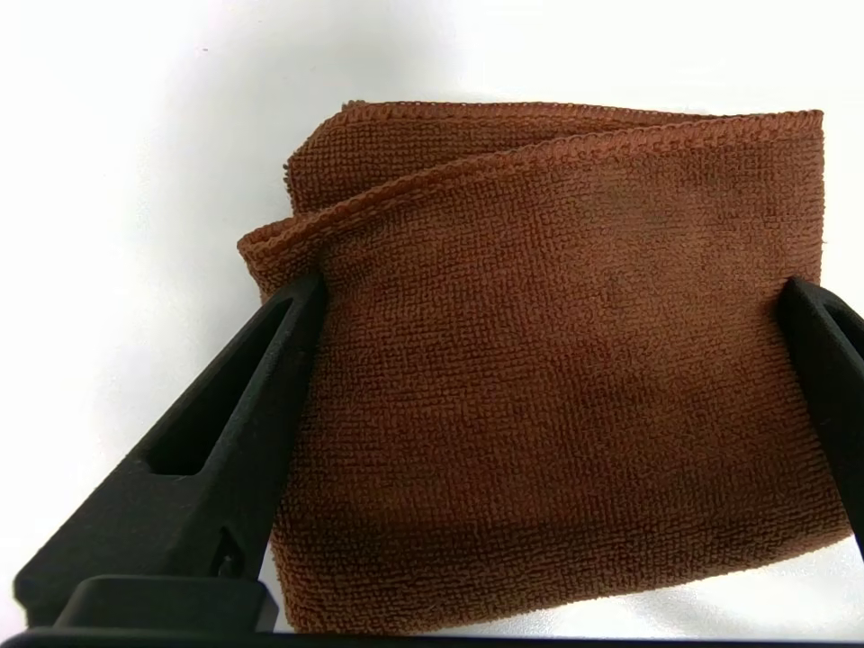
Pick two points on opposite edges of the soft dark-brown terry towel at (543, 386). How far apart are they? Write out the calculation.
True span ≈ 9.2 cm
Opposite edges: (525, 104), (557, 604)
Span in the image = √((557 - 525)² + (604 - 104)²) = 501 px
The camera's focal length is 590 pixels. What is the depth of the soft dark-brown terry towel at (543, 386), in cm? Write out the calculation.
Distance from the camera = focal length × true span / span in the image = 590 × 9.2 / 501 = 10.8 cm
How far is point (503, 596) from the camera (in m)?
0.101
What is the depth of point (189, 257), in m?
0.142
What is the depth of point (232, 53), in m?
0.143
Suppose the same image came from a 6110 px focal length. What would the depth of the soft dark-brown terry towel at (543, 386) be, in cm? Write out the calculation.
Distance from the camera = focal length × true span / span in the image = 6110 × 9.2 / 501 = 112.2 cm
